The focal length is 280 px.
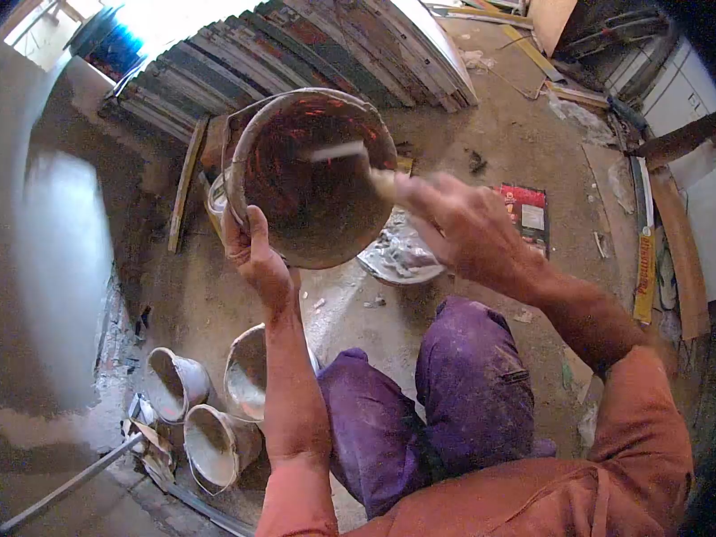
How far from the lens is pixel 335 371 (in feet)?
1.259

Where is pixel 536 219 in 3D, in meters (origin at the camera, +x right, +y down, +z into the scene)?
(0.514, -0.143, 0.663)

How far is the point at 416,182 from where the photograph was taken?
25.4 cm

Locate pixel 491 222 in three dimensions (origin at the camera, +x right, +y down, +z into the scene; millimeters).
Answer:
(121, -42, 226)

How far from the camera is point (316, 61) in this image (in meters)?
0.695

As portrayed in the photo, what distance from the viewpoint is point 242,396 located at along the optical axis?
615mm

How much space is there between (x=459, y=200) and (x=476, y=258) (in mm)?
55

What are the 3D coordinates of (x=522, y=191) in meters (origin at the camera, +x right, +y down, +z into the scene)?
(0.492, -0.229, 0.693)

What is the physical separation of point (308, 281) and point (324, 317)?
4.80 inches

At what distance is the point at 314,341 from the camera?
2.474 ft

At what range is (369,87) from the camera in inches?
30.40

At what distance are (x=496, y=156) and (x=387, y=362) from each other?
714 mm

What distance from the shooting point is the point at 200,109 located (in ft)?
2.811

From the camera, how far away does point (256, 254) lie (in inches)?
11.63

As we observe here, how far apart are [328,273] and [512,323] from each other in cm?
52.8

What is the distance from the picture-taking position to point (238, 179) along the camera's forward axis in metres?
0.274
